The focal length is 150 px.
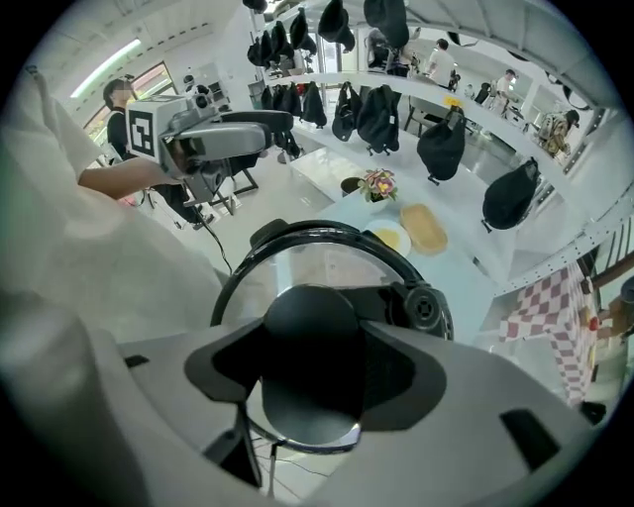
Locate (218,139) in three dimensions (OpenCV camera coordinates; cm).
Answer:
(-8.9, -10.2, 10.5)

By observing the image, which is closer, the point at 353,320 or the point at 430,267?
the point at 353,320

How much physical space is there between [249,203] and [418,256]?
5.645 ft

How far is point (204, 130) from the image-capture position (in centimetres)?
9.9

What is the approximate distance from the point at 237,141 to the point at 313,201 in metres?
1.468

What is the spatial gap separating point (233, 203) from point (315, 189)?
1000 millimetres

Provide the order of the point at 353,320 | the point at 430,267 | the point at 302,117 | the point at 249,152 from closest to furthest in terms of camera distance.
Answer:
the point at 353,320 < the point at 249,152 < the point at 430,267 < the point at 302,117

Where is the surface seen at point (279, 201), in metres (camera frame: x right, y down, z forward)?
(-0.383, -0.528, 1.572)

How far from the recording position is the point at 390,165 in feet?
2.084

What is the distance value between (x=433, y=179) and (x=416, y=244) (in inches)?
12.30

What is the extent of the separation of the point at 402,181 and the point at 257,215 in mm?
1377

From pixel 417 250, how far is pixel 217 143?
0.518 metres

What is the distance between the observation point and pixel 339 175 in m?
1.298

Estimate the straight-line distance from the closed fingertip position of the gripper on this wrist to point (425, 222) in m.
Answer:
0.534

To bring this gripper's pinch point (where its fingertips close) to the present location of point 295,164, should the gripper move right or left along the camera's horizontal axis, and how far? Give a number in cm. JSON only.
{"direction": "left", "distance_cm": 20.0}

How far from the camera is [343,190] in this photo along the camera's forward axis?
3.502ft

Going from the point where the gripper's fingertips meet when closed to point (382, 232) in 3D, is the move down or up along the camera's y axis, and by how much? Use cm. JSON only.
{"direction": "up", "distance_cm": 11.0}

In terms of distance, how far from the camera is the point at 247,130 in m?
0.102

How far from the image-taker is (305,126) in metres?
0.903

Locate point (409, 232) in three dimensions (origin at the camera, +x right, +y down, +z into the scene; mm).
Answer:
(298, -55, 423)

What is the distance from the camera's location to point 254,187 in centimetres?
168.1

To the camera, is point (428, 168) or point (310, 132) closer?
point (428, 168)

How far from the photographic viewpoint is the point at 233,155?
0.121 meters

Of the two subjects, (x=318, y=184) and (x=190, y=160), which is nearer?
(x=190, y=160)

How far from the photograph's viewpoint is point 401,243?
428 mm

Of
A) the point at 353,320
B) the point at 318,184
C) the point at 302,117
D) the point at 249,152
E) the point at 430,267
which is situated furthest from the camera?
the point at 318,184

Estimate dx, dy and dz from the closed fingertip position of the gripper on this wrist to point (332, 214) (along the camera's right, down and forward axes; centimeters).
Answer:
(6.8, -17.7, 40.7)
